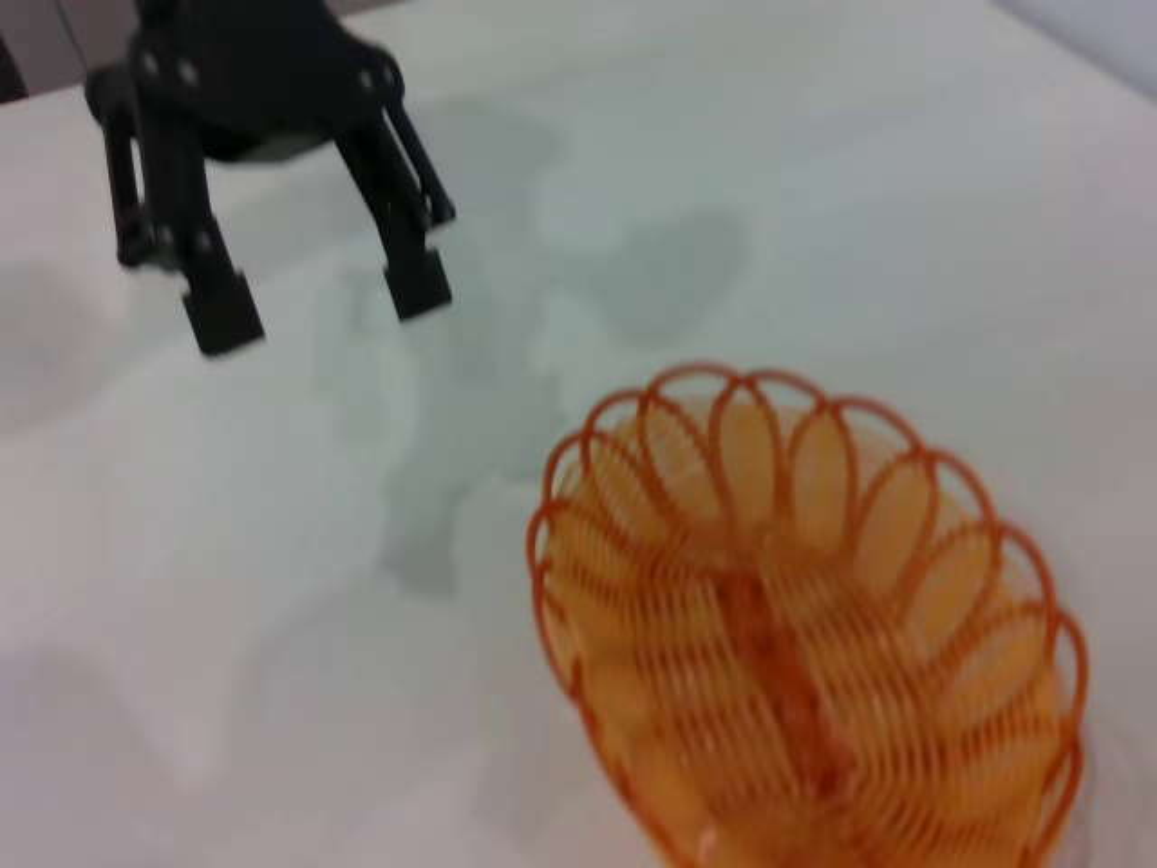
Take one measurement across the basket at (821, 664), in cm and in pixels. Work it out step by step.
Physical size ≈ 17.0 cm
Opposite edges: (537, 615), (1069, 615)
Apparent size = 1069 − 537 = 532 px
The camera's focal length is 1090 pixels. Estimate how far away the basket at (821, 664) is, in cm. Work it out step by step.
Depth = focal length × physical size ÷ apparent size = 1090 × 17.0 ÷ 532 = 34.8 cm
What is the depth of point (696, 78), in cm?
60.6
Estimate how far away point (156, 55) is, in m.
0.269
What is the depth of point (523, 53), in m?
0.639
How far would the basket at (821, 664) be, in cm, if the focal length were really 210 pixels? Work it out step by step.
Depth = focal length × physical size ÷ apparent size = 210 × 17.0 ÷ 532 = 6.7 cm
